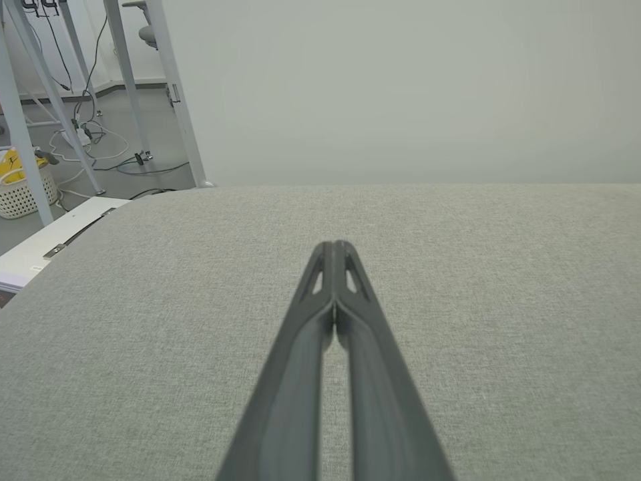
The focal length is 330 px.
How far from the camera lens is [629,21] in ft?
1.573

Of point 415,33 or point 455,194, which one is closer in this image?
point 455,194

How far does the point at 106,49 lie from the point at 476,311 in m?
3.252

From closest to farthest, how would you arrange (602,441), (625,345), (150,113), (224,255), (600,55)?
(602,441) < (625,345) < (224,255) < (600,55) < (150,113)

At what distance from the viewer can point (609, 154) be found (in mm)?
615

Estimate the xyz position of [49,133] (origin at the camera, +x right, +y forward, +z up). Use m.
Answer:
(-1.688, 1.957, 0.665)

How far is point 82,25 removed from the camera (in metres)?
2.180

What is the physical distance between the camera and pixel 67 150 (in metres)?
1.712

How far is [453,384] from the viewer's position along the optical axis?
0.219m

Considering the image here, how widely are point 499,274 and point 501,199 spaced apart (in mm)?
159

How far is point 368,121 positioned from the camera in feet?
2.069

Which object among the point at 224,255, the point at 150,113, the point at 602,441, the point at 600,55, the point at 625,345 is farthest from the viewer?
the point at 150,113

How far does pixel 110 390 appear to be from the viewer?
23.1cm

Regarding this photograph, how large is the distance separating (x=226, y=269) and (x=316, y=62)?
442 mm

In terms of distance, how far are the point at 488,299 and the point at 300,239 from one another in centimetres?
18.6

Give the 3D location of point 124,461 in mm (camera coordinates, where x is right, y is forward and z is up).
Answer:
(-119, 196, -134)

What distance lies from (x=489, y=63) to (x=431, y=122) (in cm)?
13.4

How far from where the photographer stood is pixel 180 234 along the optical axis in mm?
379

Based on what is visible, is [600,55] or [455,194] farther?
[600,55]

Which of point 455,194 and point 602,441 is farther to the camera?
point 455,194

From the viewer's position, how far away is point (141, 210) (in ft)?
1.465

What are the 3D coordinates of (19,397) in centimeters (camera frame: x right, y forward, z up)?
(-21.9, 23.0, -11.4)

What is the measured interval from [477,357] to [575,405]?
6.2 centimetres
